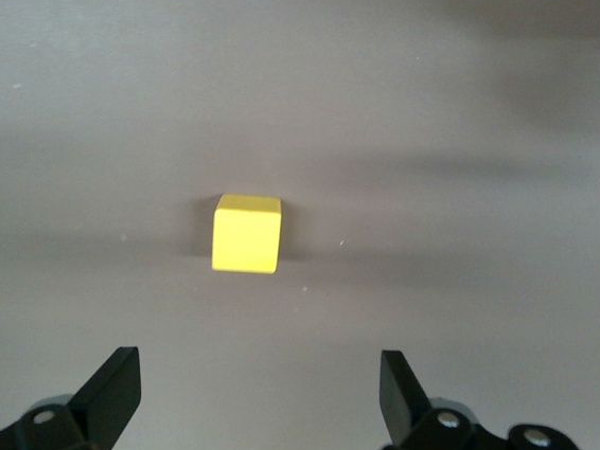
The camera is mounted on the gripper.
[INFO] lateral gap from the gripper to the yellow block: 2.0cm left.
[INFO] wrist frame vert delta from the gripper axis to the yellow block: 3.4cm up.
[INFO] forward distance from the gripper tips along the gripper's pointing direction to the yellow block: 15.1cm.
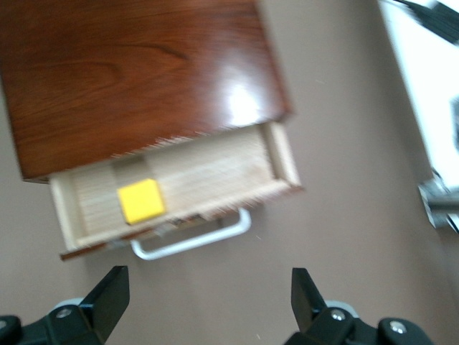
[INFO] lateral gap from the gripper to the white metal bar handle: 2.8cm right.
[INFO] forward distance from the gripper tips along the gripper's pointing direction to the yellow block: 21.3cm.
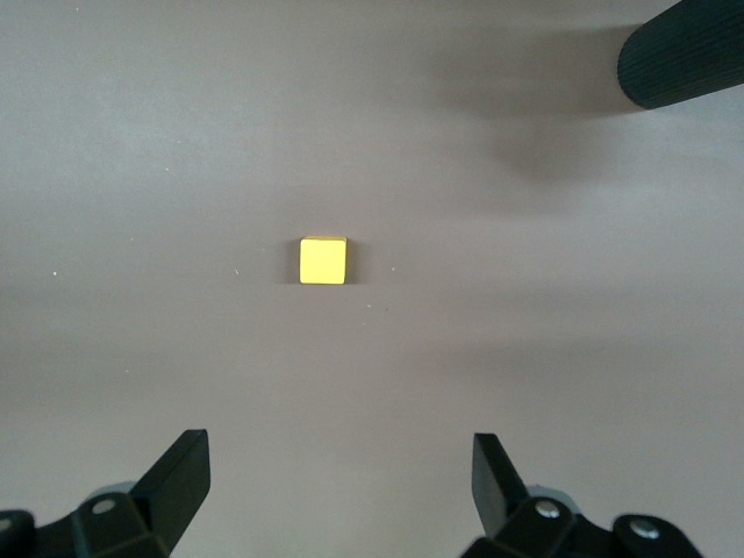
[INFO] lateral gap from the gripper to the yellow block: 4.6cm left.
[INFO] forward distance from the gripper tips along the gripper's pointing direction to the yellow block: 34.9cm.
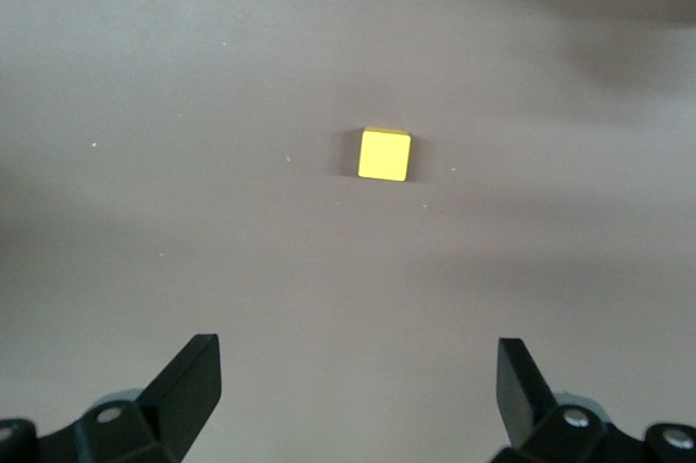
[INFO] lateral gap from the gripper to the yellow block: 0.4cm right.
[INFO] forward distance from the gripper tips along the gripper's pointing direction to the yellow block: 34.5cm.
